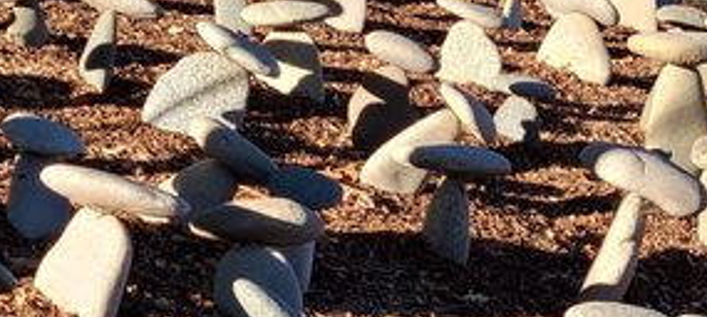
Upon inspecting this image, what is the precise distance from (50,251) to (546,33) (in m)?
4.36

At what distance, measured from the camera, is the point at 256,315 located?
5.74 meters

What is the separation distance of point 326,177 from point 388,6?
306cm

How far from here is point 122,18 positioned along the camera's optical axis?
9159 millimetres

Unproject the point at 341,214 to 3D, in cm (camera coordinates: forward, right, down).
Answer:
(764, -4, 19)

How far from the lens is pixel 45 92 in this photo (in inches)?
322

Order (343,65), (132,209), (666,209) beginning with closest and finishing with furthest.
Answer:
(132,209)
(666,209)
(343,65)

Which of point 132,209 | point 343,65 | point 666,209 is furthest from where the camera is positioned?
point 343,65

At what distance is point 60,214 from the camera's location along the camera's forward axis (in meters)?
6.83

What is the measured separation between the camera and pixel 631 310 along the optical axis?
20.3 ft

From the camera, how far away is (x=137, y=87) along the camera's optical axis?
8380mm

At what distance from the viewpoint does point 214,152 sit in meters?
6.98

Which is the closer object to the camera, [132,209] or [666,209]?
[132,209]

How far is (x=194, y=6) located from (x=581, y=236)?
231 cm

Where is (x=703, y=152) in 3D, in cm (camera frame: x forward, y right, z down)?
(818, 125, -2)

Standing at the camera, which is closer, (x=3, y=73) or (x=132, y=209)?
(x=132, y=209)

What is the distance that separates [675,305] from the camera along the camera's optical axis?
7.71 m

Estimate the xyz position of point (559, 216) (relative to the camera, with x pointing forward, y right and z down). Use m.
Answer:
(8.13, 0.73, 0.21)

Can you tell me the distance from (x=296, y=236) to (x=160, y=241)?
0.75 m

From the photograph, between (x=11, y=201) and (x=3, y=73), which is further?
(x=3, y=73)

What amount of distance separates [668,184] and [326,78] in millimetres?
2018

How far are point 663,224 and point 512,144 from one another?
2.25ft

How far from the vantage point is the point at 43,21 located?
869cm
